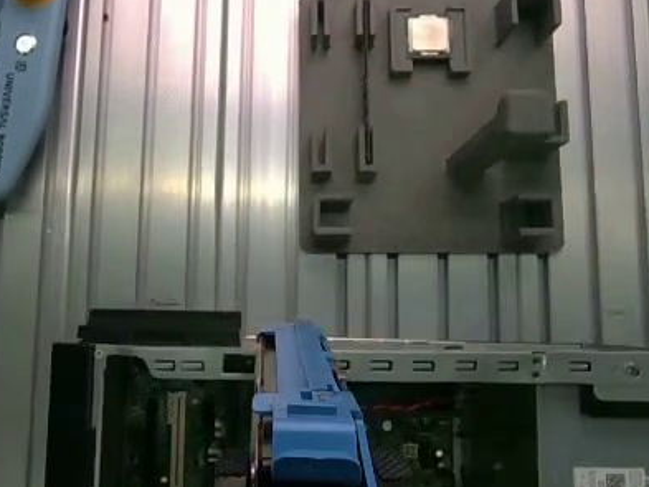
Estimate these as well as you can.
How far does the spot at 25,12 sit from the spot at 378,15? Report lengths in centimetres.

28.4 cm

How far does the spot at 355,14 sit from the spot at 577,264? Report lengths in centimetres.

27.0 cm

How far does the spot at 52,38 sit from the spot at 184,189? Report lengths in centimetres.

15.6 cm

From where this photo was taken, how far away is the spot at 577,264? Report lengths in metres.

0.537 m

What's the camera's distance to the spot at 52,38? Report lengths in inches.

19.3 in

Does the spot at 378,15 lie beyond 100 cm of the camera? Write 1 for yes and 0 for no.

0

